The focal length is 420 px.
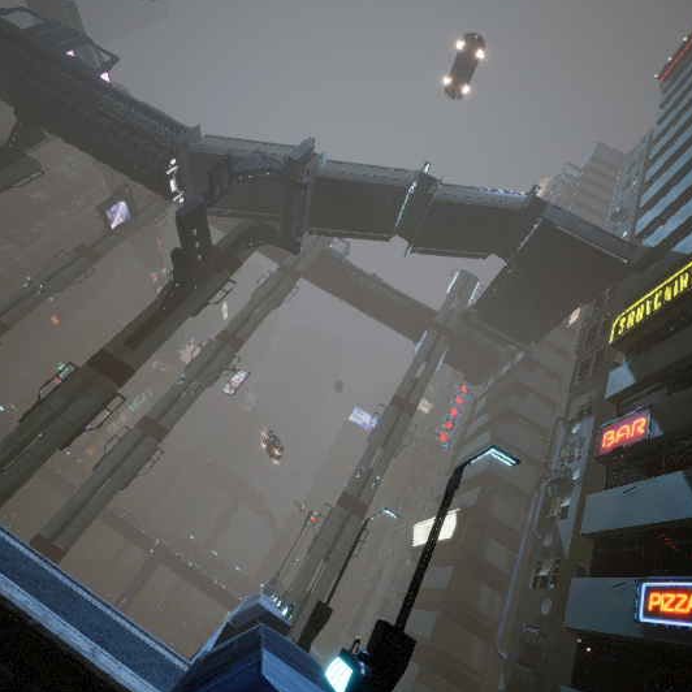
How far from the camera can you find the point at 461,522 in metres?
31.6

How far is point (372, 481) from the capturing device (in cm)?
3205

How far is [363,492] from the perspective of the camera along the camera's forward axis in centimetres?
3156

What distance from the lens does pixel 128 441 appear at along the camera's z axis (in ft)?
99.8

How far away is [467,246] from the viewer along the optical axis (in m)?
28.2

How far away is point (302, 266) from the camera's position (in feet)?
133

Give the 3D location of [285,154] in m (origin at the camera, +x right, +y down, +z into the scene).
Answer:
(-3.58, -11.48, 24.14)

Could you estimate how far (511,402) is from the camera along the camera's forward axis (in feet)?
119

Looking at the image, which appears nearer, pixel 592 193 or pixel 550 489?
pixel 550 489

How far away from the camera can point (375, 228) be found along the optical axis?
1083 inches

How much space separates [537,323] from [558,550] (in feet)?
57.3

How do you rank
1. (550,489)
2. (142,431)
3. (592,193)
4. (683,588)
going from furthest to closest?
(592,193) > (142,431) > (550,489) > (683,588)

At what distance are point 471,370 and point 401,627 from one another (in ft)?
127

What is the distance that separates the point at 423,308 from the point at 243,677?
4010cm

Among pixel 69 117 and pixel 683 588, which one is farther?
pixel 69 117

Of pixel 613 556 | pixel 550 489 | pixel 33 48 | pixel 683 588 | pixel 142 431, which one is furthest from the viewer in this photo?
pixel 142 431

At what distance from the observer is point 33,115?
2511 cm

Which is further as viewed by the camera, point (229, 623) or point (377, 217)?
point (377, 217)

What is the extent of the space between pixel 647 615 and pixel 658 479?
12.9 feet

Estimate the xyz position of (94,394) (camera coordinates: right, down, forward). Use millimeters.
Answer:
(-12420, 2333, 20985)

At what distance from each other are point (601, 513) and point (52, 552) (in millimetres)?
30206

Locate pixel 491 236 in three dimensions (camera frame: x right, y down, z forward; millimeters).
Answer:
(9762, -7450, 27366)

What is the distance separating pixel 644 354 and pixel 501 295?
49.1ft
